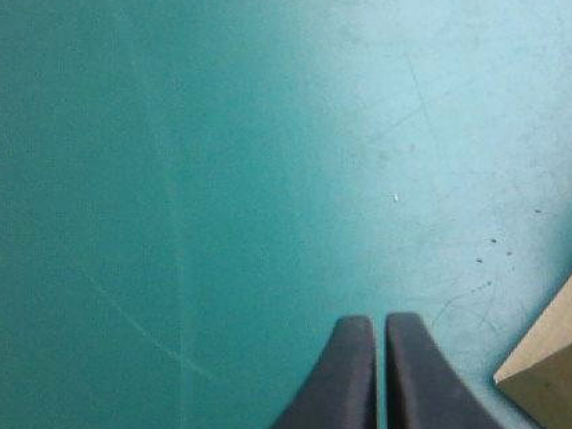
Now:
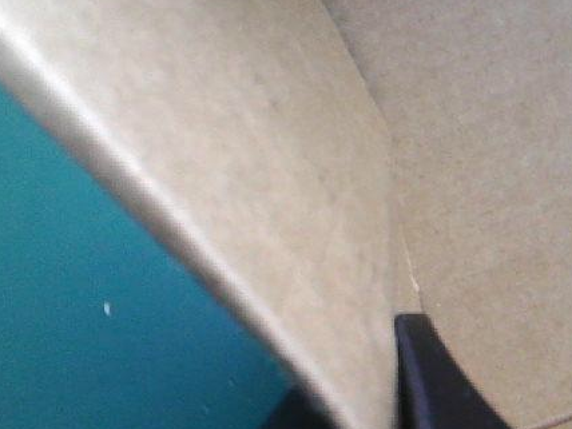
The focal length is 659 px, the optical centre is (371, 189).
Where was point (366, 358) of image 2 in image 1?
moved
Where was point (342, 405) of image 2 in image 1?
moved
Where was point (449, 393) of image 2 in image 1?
on the gripper
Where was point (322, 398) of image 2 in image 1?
moved
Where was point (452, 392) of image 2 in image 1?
on the gripper
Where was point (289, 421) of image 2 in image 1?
on the gripper
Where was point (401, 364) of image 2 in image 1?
on the gripper
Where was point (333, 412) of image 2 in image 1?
moved
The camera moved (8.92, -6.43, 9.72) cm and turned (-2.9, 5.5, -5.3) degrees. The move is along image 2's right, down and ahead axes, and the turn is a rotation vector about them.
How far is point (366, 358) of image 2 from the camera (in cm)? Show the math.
In image 1: it moved, so can't triangulate
Depth by eye ≈ 9.2 cm
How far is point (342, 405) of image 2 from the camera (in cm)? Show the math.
In image 1: it moved, so can't triangulate
Depth by eye ≈ 7.8 cm
